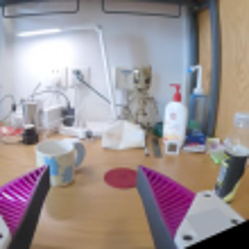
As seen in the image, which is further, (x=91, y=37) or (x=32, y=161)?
(x=91, y=37)

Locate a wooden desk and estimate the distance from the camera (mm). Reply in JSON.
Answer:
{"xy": [91, 227], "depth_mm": 301}

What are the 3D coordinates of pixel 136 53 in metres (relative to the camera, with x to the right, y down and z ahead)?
(0.057, -0.288, 0.773)

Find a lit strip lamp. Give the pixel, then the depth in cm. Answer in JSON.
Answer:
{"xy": [46, 32], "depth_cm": 68.1}

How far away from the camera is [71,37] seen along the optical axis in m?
0.720

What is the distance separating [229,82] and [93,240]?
58.7 cm

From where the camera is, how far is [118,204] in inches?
14.39

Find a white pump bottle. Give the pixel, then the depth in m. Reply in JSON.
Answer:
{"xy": [175, 118], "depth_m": 0.609}

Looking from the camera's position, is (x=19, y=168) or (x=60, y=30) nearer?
(x=19, y=168)

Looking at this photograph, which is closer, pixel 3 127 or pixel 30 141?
pixel 30 141

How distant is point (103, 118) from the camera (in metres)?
0.828

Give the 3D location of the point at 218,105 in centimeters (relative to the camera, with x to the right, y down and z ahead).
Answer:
(34.3, -5.5, 65.6)

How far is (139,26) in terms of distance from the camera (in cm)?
74.2

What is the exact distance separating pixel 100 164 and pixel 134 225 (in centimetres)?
23.6

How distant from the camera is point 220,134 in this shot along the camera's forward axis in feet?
2.138

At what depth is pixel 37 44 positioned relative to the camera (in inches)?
27.87

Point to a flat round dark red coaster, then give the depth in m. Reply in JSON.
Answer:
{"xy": [121, 179], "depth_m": 0.453}

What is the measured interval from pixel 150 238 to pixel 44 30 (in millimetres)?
791

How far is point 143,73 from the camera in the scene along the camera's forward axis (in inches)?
24.99

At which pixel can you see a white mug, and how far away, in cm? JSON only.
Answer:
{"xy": [62, 157], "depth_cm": 37.8}

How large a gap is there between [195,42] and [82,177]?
0.674m

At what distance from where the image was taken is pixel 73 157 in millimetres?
408

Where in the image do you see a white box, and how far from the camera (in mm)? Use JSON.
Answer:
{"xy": [123, 134], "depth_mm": 623}
